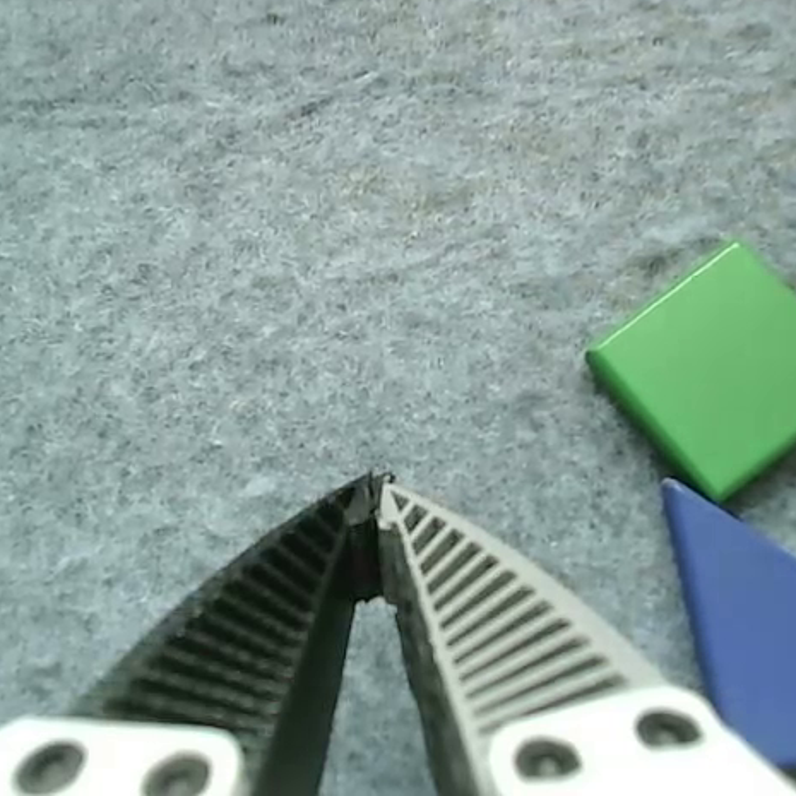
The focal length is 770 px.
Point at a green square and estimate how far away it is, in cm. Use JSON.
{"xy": [726, 368], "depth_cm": 13.5}
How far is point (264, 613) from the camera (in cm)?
9.7
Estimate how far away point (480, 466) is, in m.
0.15
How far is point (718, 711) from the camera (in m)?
0.12
